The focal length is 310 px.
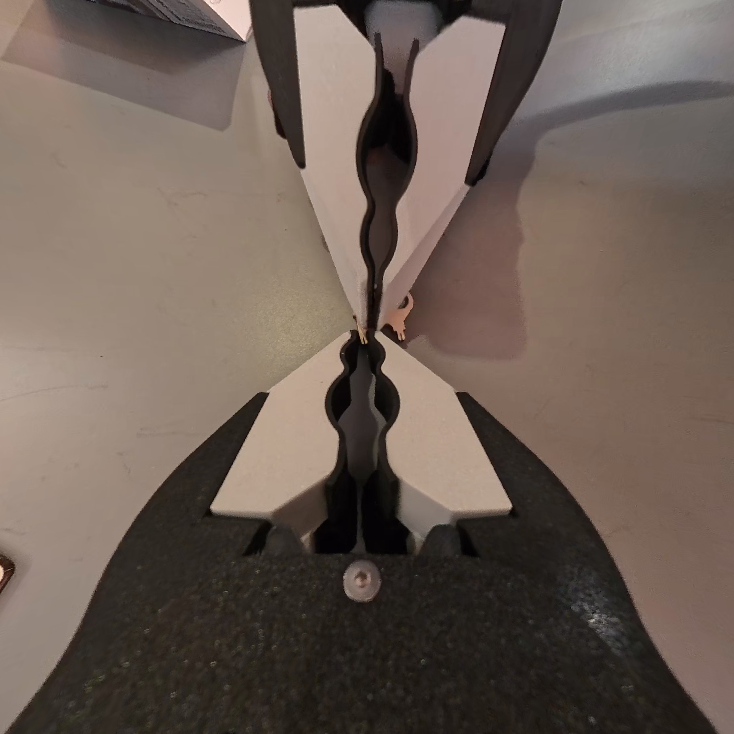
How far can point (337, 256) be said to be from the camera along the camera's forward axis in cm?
12.5

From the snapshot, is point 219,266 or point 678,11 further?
point 678,11

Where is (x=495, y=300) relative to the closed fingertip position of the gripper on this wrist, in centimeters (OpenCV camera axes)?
(6.6, -2.0, 0.6)

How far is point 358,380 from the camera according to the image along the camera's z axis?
0.490 feet

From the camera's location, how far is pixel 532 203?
173 mm

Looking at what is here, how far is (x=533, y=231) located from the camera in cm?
16.9

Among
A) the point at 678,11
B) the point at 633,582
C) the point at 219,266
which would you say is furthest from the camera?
the point at 678,11

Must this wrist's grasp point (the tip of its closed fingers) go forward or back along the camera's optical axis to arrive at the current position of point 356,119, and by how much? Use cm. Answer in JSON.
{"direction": "back", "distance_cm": 5.1}

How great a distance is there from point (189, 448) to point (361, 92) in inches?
6.10

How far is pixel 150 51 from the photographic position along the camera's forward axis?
8.04 inches

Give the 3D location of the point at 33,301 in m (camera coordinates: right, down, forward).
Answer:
(-0.174, -0.034, 0.161)

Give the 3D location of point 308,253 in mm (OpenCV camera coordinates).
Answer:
(-32, -62, 167)

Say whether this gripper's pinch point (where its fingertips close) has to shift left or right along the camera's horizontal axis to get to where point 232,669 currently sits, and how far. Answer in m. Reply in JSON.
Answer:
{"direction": "left", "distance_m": 0.018}

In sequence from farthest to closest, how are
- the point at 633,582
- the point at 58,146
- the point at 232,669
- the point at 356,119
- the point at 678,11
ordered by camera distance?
the point at 678,11
the point at 58,146
the point at 633,582
the point at 356,119
the point at 232,669

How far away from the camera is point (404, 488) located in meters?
0.07

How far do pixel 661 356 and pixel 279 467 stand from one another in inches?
7.25

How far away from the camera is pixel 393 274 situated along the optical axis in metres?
0.12

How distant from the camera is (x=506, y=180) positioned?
177 millimetres

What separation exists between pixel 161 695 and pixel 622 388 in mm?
186

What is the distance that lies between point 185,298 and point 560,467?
0.20 m

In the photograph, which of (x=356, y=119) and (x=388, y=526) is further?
(x=388, y=526)

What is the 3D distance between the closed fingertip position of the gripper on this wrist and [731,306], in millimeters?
186

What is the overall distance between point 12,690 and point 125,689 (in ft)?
0.52

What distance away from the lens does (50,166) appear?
18.2cm

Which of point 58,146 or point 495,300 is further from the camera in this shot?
point 58,146

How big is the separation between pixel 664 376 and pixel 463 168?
138mm

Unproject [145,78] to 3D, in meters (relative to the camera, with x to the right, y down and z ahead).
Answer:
(-0.143, -0.186, 0.199)
